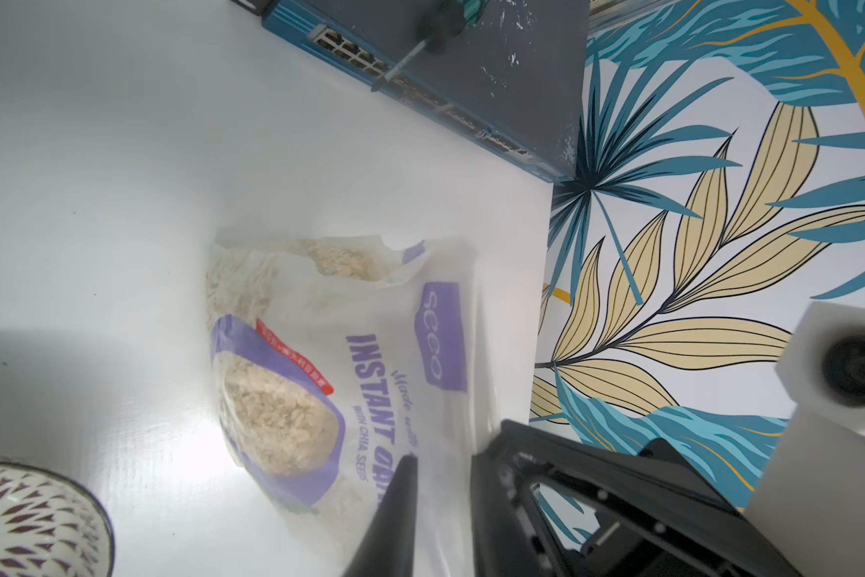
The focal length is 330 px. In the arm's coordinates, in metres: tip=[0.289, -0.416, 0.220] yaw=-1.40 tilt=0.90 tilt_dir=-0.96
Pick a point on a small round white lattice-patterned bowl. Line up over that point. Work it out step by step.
Small round white lattice-patterned bowl: at (54, 522)
Where the gripper would land: (432, 461)
Gap right in the image ~ -0.081 m
Gap up in the image ~ -0.061 m
Image right, in the arm's axes = (cos(yaw), sin(yaw)) = (cos(-1.40), sin(-1.40)) = (0.170, -0.985)
Image up, in the arm's axes = (-sin(yaw), cos(yaw)) = (0.985, 0.170)
Move = gap right * image right + gap up * image up = -0.081 * (0.170, -0.985) + (-0.061) * (0.985, 0.170) = (-0.074, 0.069) m
New position = tip + move = (0.289, -0.416) + (-0.074, 0.069) = (0.215, -0.347) m
Length of the move = sqrt((-0.074)**2 + 0.069**2) = 0.101 m
Lined up before the move (within 0.02 m)? 0.101 >= 0.02, so no
